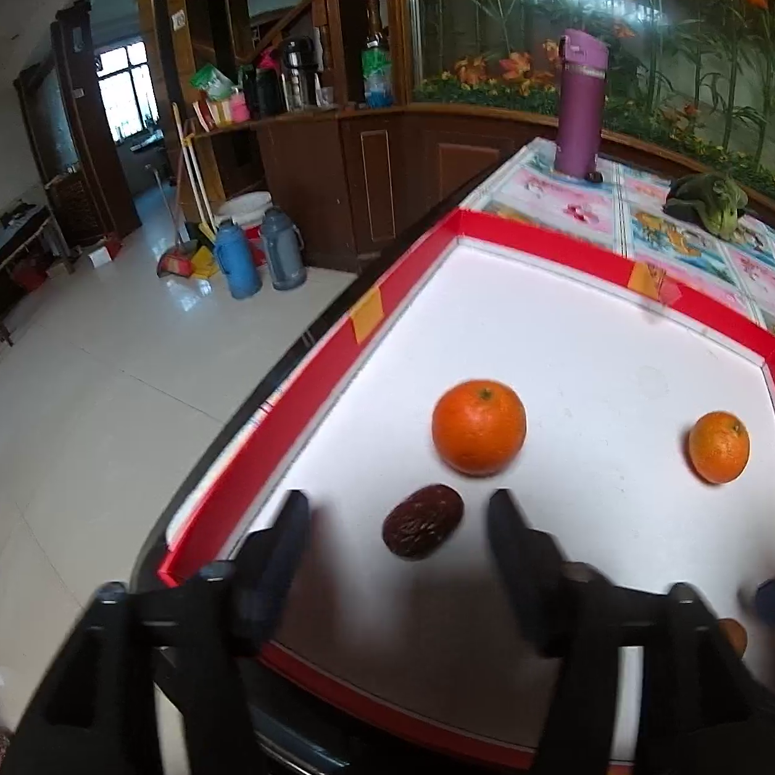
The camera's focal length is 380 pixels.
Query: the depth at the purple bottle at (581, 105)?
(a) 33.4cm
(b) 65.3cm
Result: a
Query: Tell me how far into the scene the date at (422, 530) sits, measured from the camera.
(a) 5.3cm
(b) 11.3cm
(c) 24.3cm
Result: b
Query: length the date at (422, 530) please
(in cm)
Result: 2.9cm
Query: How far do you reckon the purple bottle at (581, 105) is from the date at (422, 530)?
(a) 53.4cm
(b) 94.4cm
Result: a
